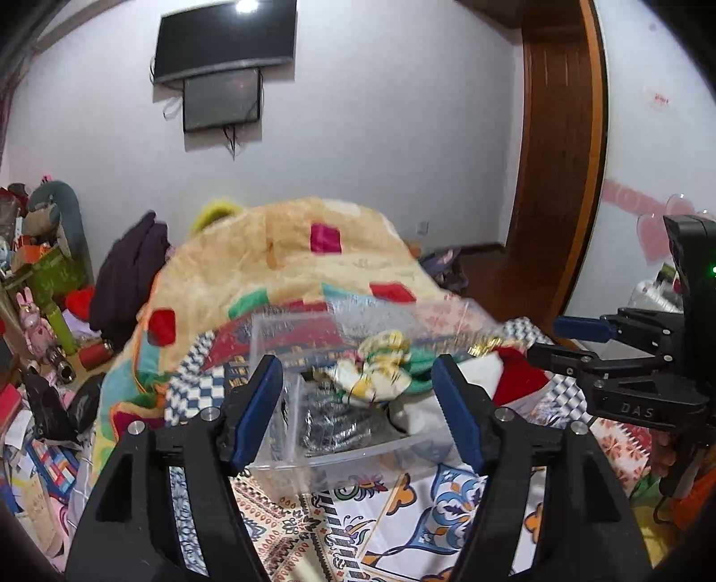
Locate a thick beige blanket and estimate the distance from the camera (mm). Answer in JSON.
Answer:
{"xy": [291, 251], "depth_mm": 669}

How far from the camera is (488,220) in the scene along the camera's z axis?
2.055 metres

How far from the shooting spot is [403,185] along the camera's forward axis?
1.637 metres

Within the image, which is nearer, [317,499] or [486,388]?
[317,499]

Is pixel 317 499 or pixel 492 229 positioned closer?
pixel 317 499

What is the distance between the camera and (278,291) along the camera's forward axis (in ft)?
1.748

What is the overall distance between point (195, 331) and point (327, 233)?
0.413m

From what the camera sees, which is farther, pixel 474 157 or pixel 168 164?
pixel 474 157

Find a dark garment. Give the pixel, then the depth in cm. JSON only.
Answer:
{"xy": [130, 269], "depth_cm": 55.4}

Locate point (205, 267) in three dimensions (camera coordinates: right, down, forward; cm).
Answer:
(-38.4, -5.4, 61.3)

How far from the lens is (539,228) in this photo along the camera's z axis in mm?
1743

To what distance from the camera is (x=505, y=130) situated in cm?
167.1

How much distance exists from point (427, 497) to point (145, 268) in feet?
2.599

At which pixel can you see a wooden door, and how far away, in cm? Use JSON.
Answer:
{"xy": [560, 157], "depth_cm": 139.8}

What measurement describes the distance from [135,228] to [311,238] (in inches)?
24.30

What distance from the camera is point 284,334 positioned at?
295mm

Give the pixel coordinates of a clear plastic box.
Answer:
[287, 457]

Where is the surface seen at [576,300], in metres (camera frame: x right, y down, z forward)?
(1.069, 0.053, 1.042)

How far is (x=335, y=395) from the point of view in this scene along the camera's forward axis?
0.602 ft

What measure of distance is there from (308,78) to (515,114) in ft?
5.370

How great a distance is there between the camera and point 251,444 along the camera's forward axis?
7.2cm
